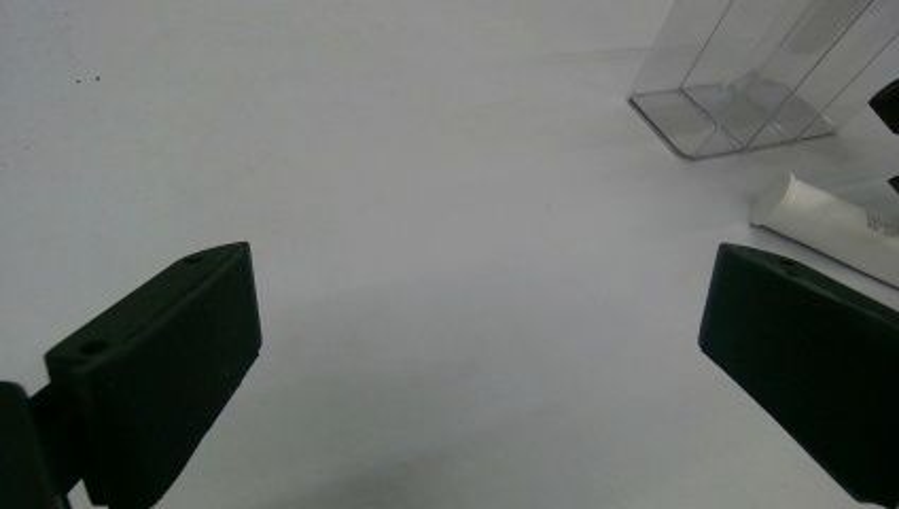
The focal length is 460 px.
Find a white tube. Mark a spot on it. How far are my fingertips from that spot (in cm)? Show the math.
Where the fingertips would meet: at (490, 262), depth ≈ 11.2 cm
White tube: at (804, 213), depth ≈ 20.7 cm
Forward = object depth − fingertip depth = 20.7 − 11.2 = 9.5 cm
Right of the fingertips ≈ 15.1 cm
Down from the fingertips ≈ -2.1 cm
Straight-line distance = √(forward² + right² + down²) = √(9.5² + 15.1² + (-2.1)²) = 18.0 cm
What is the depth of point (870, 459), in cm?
6.4
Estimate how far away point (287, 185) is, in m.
0.20
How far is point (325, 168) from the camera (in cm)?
20.9
